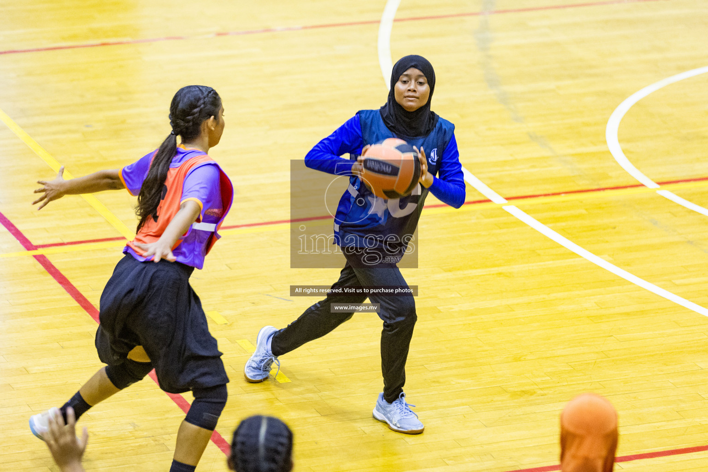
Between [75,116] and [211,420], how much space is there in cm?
1014

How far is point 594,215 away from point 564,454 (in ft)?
33.8

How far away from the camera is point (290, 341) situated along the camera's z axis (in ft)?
32.0

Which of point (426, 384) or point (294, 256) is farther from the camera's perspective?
point (294, 256)

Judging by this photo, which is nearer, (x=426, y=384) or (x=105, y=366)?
(x=105, y=366)

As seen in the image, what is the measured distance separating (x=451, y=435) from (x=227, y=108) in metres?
8.91

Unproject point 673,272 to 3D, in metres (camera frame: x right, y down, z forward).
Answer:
(2.31, 0.27, 12.48)

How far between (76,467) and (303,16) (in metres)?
18.2

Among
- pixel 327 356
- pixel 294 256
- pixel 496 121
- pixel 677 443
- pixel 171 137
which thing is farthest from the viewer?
pixel 496 121

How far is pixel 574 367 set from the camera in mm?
10297

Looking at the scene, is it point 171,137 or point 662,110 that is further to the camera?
point 662,110

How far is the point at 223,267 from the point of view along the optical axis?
40.9ft

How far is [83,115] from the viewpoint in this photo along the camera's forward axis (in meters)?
17.1

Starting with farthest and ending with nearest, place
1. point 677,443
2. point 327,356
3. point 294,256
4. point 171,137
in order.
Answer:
point 294,256 → point 327,356 → point 677,443 → point 171,137

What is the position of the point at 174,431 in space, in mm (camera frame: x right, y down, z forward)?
(-939, 1023, 9023)

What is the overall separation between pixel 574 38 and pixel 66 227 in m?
9.80

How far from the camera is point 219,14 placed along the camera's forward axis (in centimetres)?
2270

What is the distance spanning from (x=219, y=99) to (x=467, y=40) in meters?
14.0

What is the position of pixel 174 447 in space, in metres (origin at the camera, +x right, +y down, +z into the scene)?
(-0.92, 1.08, 8.77)

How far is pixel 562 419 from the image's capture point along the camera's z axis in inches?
150

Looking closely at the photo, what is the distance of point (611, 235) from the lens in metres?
13.5

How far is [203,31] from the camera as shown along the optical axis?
2156cm

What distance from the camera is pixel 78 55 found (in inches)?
785
